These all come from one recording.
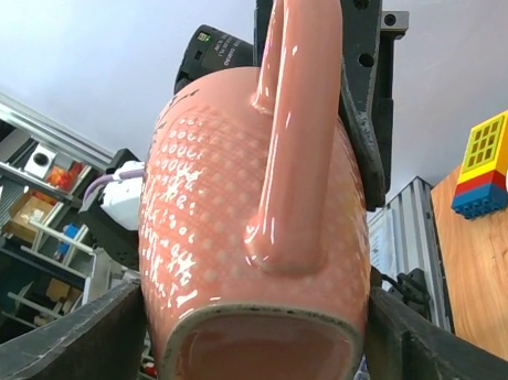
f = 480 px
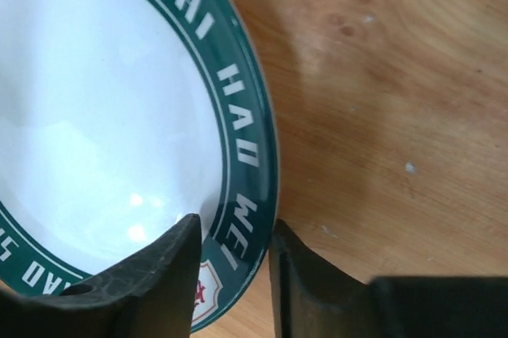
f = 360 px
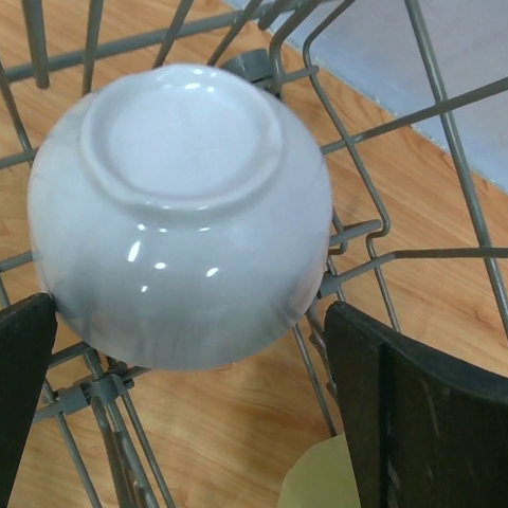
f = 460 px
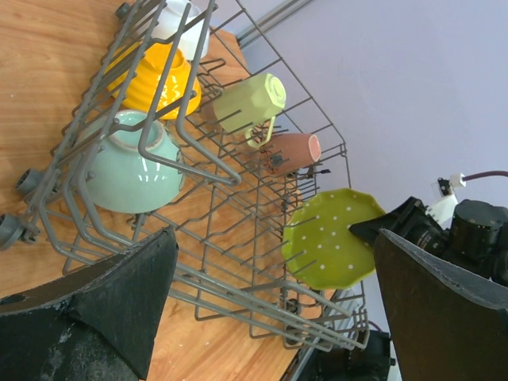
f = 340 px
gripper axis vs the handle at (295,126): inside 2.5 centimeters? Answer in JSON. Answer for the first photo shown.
{"estimate": false}
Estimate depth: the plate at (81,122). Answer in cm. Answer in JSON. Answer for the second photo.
{"estimate_cm": 16.3}
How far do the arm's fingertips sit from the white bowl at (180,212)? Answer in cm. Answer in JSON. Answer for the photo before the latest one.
{"estimate_cm": 5.1}
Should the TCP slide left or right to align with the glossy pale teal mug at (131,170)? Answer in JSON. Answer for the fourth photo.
{"estimate": "left"}
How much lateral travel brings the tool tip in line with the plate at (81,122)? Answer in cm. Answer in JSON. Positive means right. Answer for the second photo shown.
{"right_cm": -7.0}
